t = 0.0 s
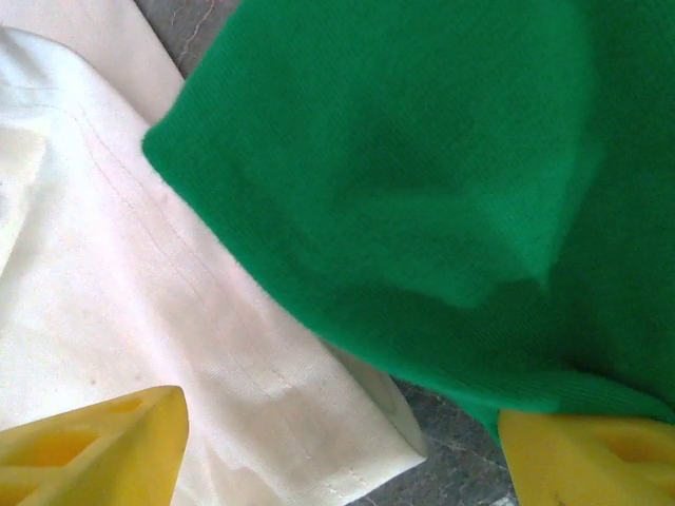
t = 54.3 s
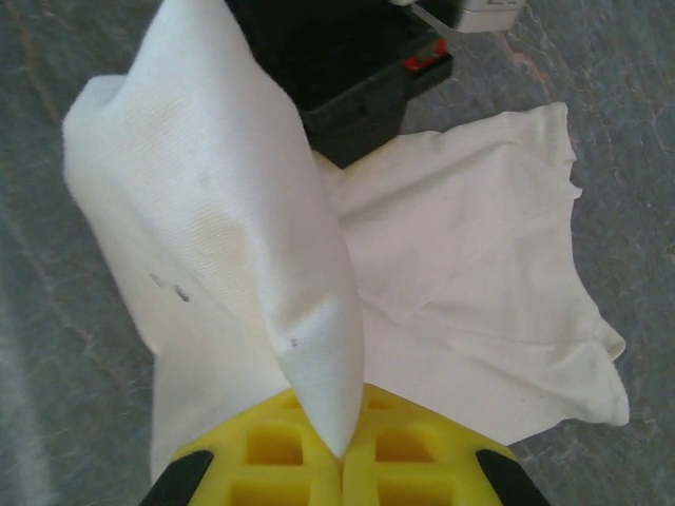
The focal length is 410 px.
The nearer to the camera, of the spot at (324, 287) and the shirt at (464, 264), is the spot at (324, 287).
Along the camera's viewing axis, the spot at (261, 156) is seven centimetres out.
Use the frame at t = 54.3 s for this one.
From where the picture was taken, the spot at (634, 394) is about thirty-four centimetres away.
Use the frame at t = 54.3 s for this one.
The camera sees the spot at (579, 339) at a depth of thirty-two centimetres.
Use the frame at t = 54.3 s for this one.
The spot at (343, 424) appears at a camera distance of seven centimetres.
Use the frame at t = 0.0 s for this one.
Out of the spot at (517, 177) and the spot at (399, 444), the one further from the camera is the spot at (399, 444).
